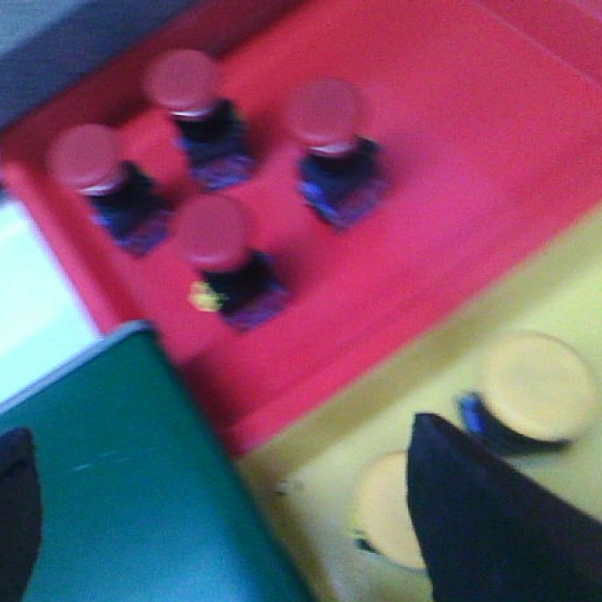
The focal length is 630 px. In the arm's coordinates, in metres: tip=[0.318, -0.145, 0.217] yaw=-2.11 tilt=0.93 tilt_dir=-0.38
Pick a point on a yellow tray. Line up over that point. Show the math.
Yellow tray: pixel (571, 293)
Where the gripper would land: (310, 580)
Error right in the image ≈ 0.133 m
Error up in the image ≈ 0.128 m
Image right, in the arm's axes = (cos(yaw), sin(yaw)) = (cos(-2.11), sin(-2.11)) = (-0.513, -0.858)
Image up, in the arm's axes = (-sin(yaw), cos(yaw)) = (0.858, -0.513)
Move = error right × image right + error up × image up = 0.133 × (-0.513, -0.858) + 0.128 × (0.858, -0.513) = (0.042, -0.180) m
Goal = tip + move = (0.318, -0.145) + (0.042, -0.180) = (0.360, -0.325) m
Distance to move = √(0.042² + (-0.180)²) = 0.185 m
Lined up before moving (within 0.02 m)? 0.185 ≥ 0.02, so no
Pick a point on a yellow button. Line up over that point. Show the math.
Yellow button: pixel (536, 381)
Where the gripper would land: (310, 580)
Error right in the image ≈ 0.087 m
Error up in the image ≈ 0.058 m
Image right, in the arm's axes = (cos(yaw), sin(yaw)) = (cos(-2.11), sin(-2.11)) = (-0.513, -0.858)
Image up, in the arm's axes = (-sin(yaw), cos(yaw)) = (0.858, -0.513)
Move = error right × image right + error up × image up = 0.087 × (-0.513, -0.858) + 0.058 × (0.858, -0.513) = (0.005, -0.104) m
Goal = tip + move = (0.318, -0.145) + (0.005, -0.104) = (0.323, -0.249) m
Distance to move = √(0.005² + (-0.104)²) = 0.104 m
Lined up before moving (within 0.02 m)? 0.104 ≥ 0.02, so no
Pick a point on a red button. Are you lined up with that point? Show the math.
Red button: pixel (212, 226)
Where the gripper would land: (310, 580)
Error right in the image ≈ -0.027 m
Error up in the image ≈ 0.140 m
Image right, in the arm's axes = (cos(yaw), sin(yaw)) = (cos(-2.11), sin(-2.11)) = (-0.513, -0.858)
Image up, in the arm's axes = (-sin(yaw), cos(yaw)) = (0.858, -0.513)
Move = error right × image right + error up × image up = -0.027 × (-0.513, -0.858) + 0.140 × (0.858, -0.513) = (0.134, -0.049) m
Goal = tip + move = (0.318, -0.145) + (0.134, -0.049) = (0.452, -0.194) m
Distance to move = √(0.134² + (-0.049)²) = 0.143 m
Lined up (within 0.02 m)? 0.143 ≥ 0.02, so no
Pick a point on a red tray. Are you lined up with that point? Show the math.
Red tray: pixel (501, 129)
Where the gripper would land: (310, 580)
Error right in the image ≈ 0.123 m
Error up in the image ≈ 0.231 m
Image right, in the arm's axes = (cos(yaw), sin(yaw)) = (cos(-2.11), sin(-2.11)) = (-0.513, -0.858)
Image up, in the arm's axes = (-sin(yaw), cos(yaw)) = (0.858, -0.513)
Move = error right × image right + error up × image up = 0.123 × (-0.513, -0.858) + 0.231 × (0.858, -0.513) = (0.135, -0.224) m
Goal = tip + move = (0.318, -0.145) + (0.135, -0.224) = (0.453, -0.369) m
Distance to move = √(0.135² + (-0.224)²) = 0.262 m
Lined up (within 0.02 m)? 0.262 ≥ 0.02, so no
